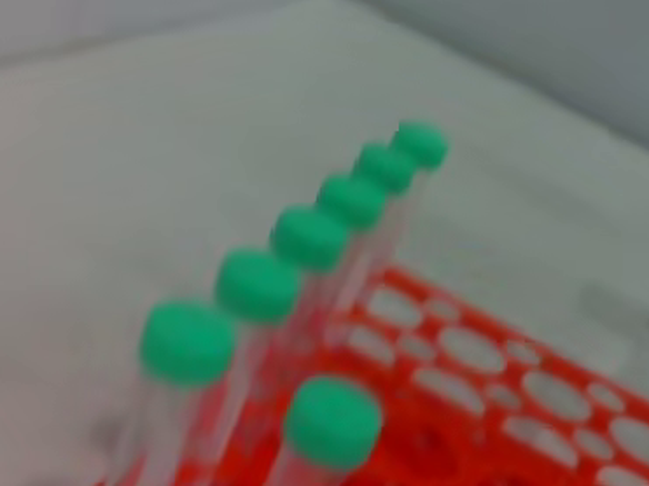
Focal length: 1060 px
Can you tell how far the spot at [607, 238] is from the camera?
A. 44.6 inches
B. 121.7 inches
C. 27.0 inches
D. 73.7 inches
C
Does the gap between the lens and the spot at [602, 147] exceed 80 inches?
A. No
B. Yes
A
I want to know how far the spot at [188, 404] is from the camera.
A. 9.7 inches
B. 17.8 inches
A
